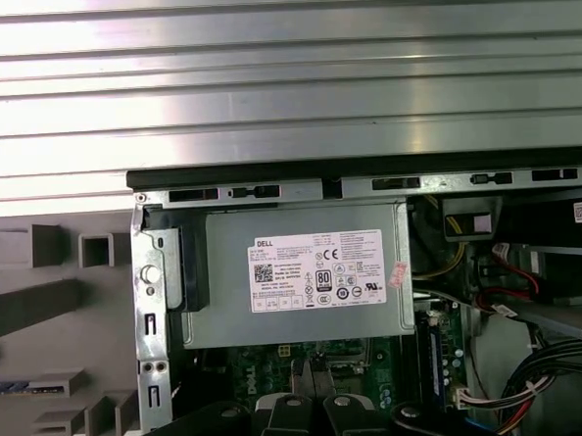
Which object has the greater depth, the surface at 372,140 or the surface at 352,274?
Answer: I'd go with the surface at 372,140.
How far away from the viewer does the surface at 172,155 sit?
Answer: About 38.1 centimetres from the camera.
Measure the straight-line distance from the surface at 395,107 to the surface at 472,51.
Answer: Around 10.0 centimetres, point to point.
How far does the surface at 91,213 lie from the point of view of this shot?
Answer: It's 37.8 centimetres away.
